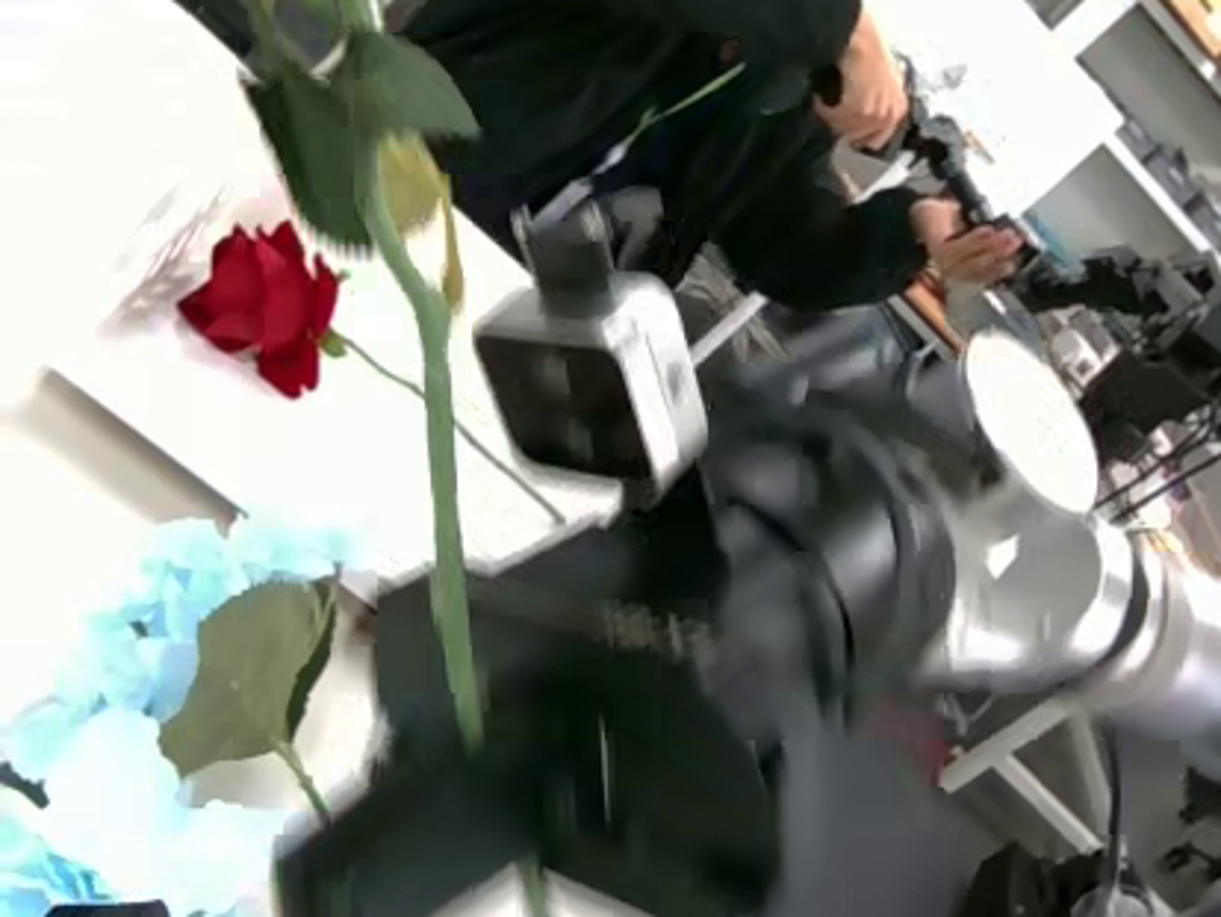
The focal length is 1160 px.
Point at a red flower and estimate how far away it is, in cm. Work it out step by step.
Location: (266, 293)
Edge pixels: (214, 258), (326, 334)
Size in the image = sqrt((326 - 214)^2 + (334 - 258)^2) = 135 px
Real size ≈ 7.6 cm
Distance = focal length * real size / size in the image = 1160 * 7.6 / 135 = 65.3 cm
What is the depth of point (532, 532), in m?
0.807
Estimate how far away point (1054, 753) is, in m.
3.020
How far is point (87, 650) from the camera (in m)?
0.480
